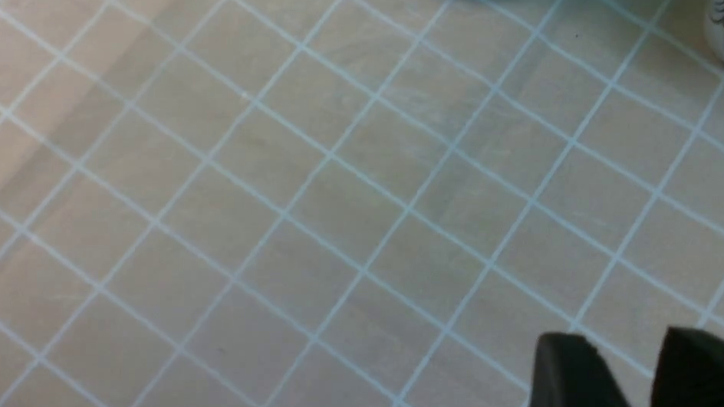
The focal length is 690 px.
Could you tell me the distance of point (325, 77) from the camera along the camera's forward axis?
0.36 m

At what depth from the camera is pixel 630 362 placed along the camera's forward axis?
0.33 metres

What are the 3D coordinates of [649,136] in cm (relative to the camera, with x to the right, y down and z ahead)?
(14.8, -3.5, 35.6)

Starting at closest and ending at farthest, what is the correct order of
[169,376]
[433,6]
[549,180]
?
[169,376], [549,180], [433,6]

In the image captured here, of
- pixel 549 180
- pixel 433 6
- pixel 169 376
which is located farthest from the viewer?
pixel 433 6

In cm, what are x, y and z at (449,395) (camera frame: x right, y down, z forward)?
(4.0, 8.8, 32.0)

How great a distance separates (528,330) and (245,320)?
13.3cm

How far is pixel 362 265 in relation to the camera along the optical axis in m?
0.33

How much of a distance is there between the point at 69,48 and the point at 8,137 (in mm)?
55

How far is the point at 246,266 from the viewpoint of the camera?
333 mm

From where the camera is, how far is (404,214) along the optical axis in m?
0.34

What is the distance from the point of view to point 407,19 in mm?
370

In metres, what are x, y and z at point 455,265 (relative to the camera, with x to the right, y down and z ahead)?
(0.045, 0.030, 0.336)

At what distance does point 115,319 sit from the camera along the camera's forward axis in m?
0.32

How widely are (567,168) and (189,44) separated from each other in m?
0.20

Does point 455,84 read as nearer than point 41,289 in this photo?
No

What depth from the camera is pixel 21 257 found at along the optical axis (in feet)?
1.08

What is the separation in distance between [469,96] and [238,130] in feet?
0.39

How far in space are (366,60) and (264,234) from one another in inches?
4.16

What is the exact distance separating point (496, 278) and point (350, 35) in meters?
0.15

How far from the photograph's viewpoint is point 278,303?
328mm

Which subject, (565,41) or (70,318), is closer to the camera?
(70,318)

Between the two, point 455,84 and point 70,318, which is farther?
point 455,84
